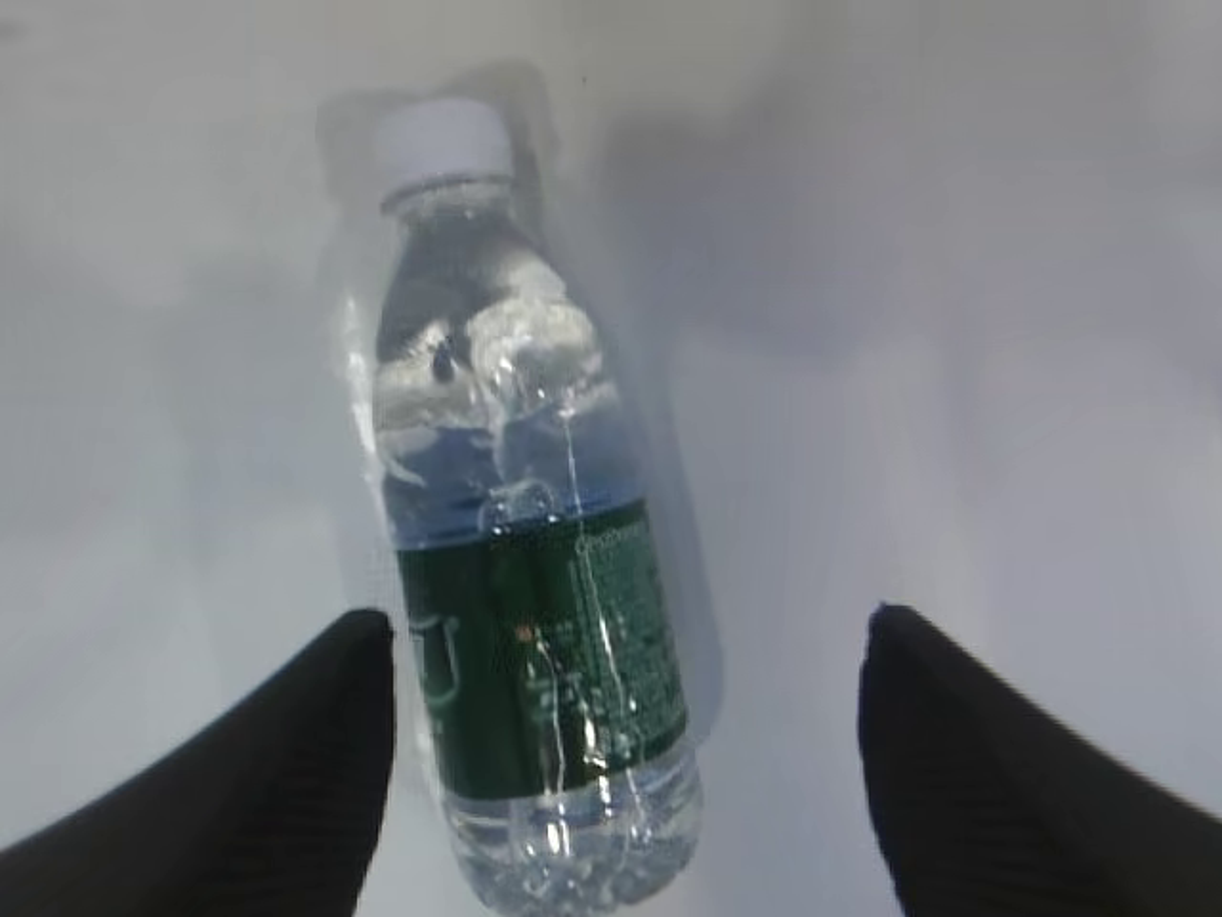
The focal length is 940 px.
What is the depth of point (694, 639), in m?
0.26
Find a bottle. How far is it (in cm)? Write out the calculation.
Location: (516, 491)
Edge pixels: (392, 530), (641, 483)
Apparent size = √((641 - 392)² + (530 - 483)²) = 253 px
True size ≈ 6.0 cm
Distance from the camera = focal length × true size / apparent size = 940 × 6.0 / 253 = 22.3 cm
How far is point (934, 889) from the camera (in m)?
0.10
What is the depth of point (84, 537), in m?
0.24
